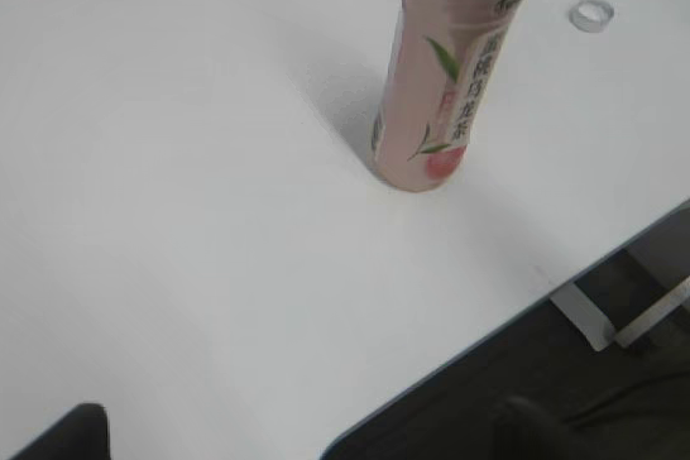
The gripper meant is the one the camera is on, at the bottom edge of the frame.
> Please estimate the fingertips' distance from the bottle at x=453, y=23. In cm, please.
Something like 25.0 cm.
